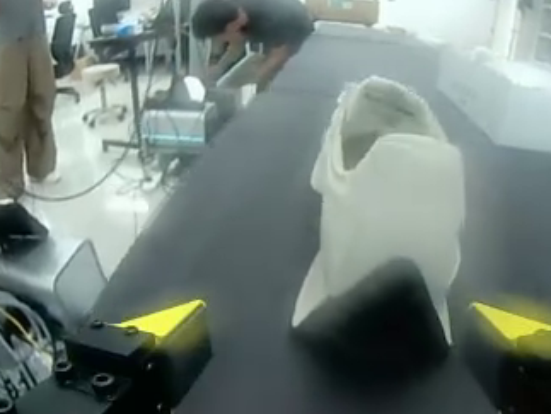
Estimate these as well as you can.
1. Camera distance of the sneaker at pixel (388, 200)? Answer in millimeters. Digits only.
143
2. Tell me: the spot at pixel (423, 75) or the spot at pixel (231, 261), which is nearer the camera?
spot at pixel (231, 261)
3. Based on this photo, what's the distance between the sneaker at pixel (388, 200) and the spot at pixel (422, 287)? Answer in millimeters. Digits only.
43
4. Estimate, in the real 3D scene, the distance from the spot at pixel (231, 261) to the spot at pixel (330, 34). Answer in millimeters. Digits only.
1750
